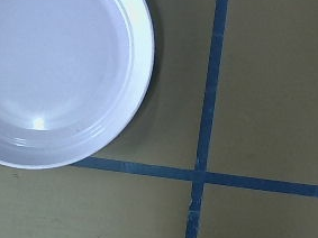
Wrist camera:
<question>Kindly provide the distance between the lavender plate at pixel (x=36, y=45) and the surface at (x=312, y=179). [inches] Just the number.</question>
<answer>10.3</answer>
<question>distance from camera to the lavender plate at pixel (x=36, y=45)? [inches] Just the number.</question>
<answer>17.4</answer>
<question>what is distance of the surface at (x=161, y=68) to the camera
[inches] Just the number.</question>
<answer>17.6</answer>
<question>The surface at (x=312, y=179) is how far from the camera? [inches] Just the number.</question>
<answer>17.7</answer>
<question>camera to the surface at (x=302, y=119) distance pls
[inches] Just the number.</question>
<answer>17.6</answer>
<question>Estimate how far from the lens the surface at (x=216, y=179) is. [inches] Just the number.</question>
<answer>17.6</answer>
